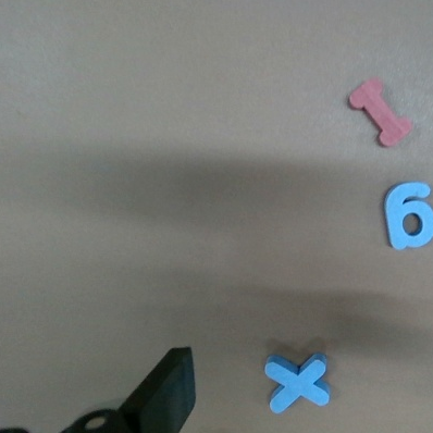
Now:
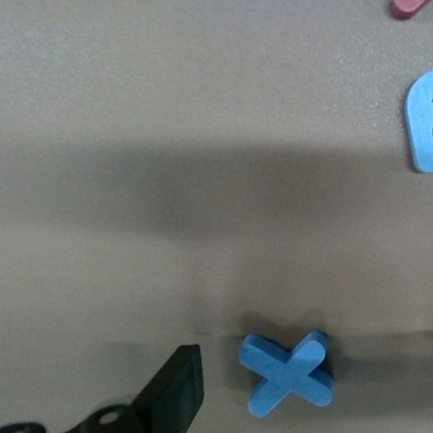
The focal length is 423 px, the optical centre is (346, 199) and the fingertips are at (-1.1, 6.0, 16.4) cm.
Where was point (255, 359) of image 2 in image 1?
[276, 372]
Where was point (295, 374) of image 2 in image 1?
[304, 383]
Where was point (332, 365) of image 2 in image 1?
[329, 376]
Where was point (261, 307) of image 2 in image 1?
[281, 336]
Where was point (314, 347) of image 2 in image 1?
[318, 364]
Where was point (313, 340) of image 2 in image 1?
[317, 359]
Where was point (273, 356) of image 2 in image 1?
[289, 370]
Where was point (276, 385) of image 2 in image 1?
[290, 390]
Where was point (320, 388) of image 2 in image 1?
[321, 393]
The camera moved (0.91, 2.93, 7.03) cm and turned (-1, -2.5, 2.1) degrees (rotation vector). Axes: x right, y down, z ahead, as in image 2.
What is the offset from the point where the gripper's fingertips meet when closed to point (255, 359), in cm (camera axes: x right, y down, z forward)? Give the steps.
Same point in image 1: (276, 372)
Lens distortion: small
Corrected for the turn = (276, 372) rotated by (1, 2.5, -2.1) degrees = (301, 365)
Disparity in x = 301 - 255 = 46 px
Pixels from centre = 301 - 346 = -45 px
Depth = (focal length * move right - pixels from centre * move ahead) / disparity = (423 * 0.91 - (-45) * 7.03) / 46 = (384.93 - (-316.35)) / 46 = 701.28 / 46 = 15.2 cm
Right of the camera = (x - centre x) * depth / focal length = (255 - 346) * 15.2 / 423 = -3.3 cm
Down from the camera = (y - centre y) * depth / focal length = (359 - 199) * 15.2 / 423 = 5.7 cm
From the fingertips = (right, down, depth) - fingertips = (-3.3, 5.7, 15.2) - (-1.1, 6.0, 16.4) = (-2.2, -0.3, -1.2) cm
Between the fingers? maybe
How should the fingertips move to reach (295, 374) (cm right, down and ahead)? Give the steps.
Same point in image 1: (304, 383)
Lens distortion: small
Corrected for the turn = (304, 383) rotated by (1, 2.5, -2.1) degrees = (329, 375)
Disparity in x = 329 - 295 = 34 px
Pixels from centre = 329 - 346 = -17 px
Depth = (focal length * move right - pixels from centre * move ahead) / disparity = (423 * 0.91 - (-17) * 7.03) / 34 = (384.93 - (-119.51)) / 34 = 504.44 / 34 = 14.8 cm
Right of the camera = (x - centre x) * depth / focal length = (295 - 346) * 14.8 / 423 = -1.8 cm
Down from the camera = (y - centre y) * depth / focal length = (374 - 199) * 14.8 / 423 = 6.1 cm
From the fingertips = (right, down, depth) - fingertips = (-1.8, 6.1, 14.8) - (-1.1, 6.0, 16.4) = (-0.7, 0.1, -1.6) cm
Between the fingers? yes
